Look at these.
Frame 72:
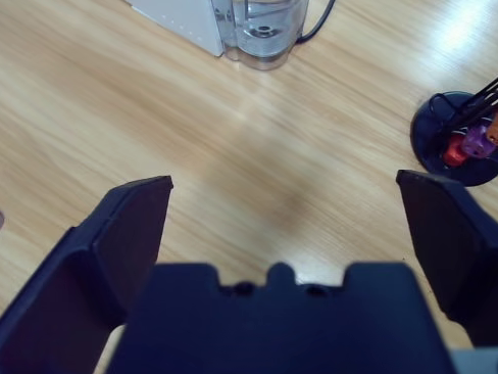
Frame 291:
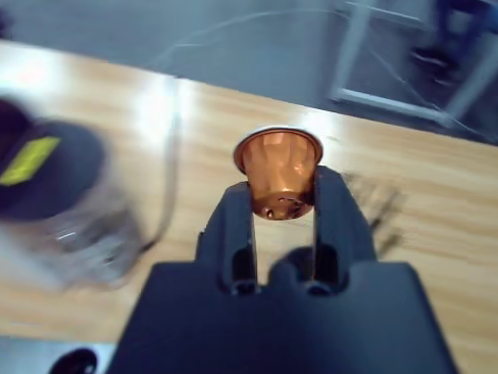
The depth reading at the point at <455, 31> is 188 centimetres.
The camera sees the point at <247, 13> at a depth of 230 centimetres.
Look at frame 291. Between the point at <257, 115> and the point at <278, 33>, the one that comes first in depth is the point at <257, 115>.
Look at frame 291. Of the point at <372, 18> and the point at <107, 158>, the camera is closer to the point at <107, 158>.
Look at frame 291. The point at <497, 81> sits 216 centimetres from the camera.
